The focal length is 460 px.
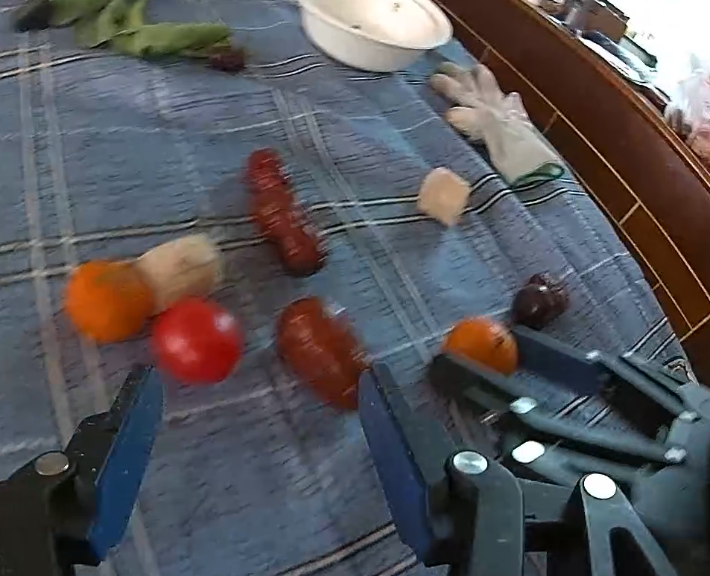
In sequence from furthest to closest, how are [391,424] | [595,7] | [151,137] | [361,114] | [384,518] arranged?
[595,7] > [361,114] > [151,137] > [384,518] > [391,424]

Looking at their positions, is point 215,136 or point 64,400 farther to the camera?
point 215,136

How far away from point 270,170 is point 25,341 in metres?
0.143

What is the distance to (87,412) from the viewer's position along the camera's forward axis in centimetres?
13.5

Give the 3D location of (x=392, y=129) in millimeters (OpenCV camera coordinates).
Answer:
(30, -112, 314)

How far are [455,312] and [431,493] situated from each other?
0.169 meters

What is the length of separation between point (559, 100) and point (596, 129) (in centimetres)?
8.1

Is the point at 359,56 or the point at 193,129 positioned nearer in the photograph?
the point at 193,129

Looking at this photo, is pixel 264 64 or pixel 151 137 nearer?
pixel 151 137

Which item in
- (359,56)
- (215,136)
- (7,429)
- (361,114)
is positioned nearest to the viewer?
(7,429)

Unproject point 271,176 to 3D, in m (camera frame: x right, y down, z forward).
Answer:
(-0.041, -0.056, 0.224)

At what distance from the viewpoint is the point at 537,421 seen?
142mm

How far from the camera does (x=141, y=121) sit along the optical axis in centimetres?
22.3

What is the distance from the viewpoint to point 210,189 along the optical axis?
218mm

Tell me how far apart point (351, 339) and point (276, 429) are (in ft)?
0.143

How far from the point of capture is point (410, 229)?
0.264 m

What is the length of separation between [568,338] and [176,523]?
0.236 m

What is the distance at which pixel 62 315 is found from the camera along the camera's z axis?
0.490 ft

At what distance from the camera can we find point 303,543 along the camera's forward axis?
5.58 inches

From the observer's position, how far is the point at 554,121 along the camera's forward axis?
0.668 metres

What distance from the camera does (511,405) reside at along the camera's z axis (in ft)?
0.509

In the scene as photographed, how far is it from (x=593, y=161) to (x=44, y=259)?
71.4 cm

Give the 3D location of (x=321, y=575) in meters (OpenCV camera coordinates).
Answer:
(-0.007, 0.100, 0.137)
